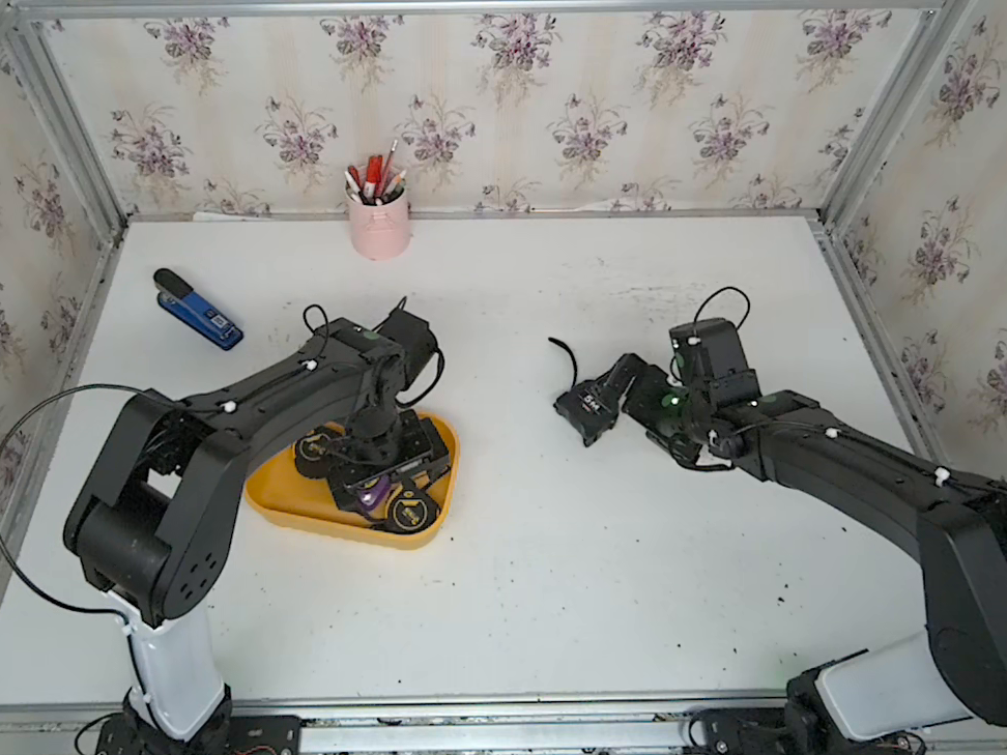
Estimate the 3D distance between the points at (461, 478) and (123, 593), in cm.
49.5
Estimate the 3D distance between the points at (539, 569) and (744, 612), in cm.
22.9
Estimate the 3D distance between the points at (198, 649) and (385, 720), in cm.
27.7
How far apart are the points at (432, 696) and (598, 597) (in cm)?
21.2
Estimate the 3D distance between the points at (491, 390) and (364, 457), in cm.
28.8
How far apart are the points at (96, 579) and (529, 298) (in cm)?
73.2
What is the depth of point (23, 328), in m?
1.02
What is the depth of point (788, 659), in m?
0.81
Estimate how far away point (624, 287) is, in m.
1.14
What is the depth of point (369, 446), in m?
0.77
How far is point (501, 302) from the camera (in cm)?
112.3
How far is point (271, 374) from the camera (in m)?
0.59
